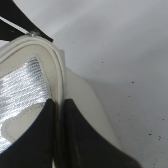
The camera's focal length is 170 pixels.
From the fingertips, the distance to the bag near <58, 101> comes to 0.5 inches.
